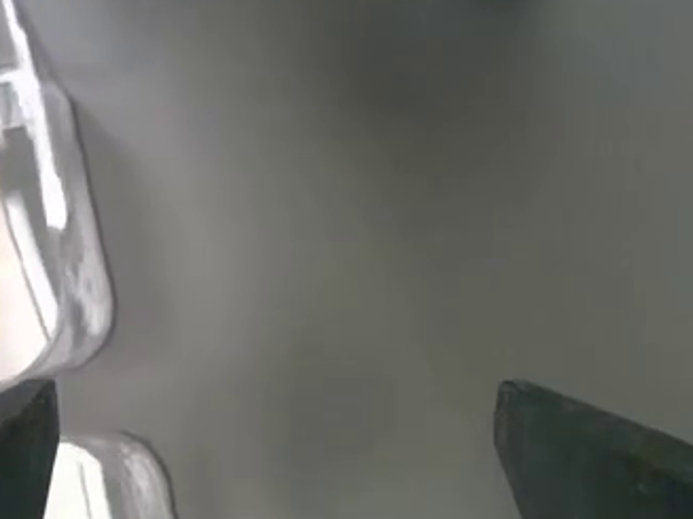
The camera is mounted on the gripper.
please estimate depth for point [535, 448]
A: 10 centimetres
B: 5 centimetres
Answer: A: 10 centimetres
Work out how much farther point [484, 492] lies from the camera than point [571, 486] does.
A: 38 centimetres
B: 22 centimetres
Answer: B: 22 centimetres
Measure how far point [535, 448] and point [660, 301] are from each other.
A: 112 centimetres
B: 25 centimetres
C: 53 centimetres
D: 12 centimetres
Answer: B: 25 centimetres
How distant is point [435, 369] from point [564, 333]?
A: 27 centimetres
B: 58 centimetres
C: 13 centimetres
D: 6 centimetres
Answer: D: 6 centimetres
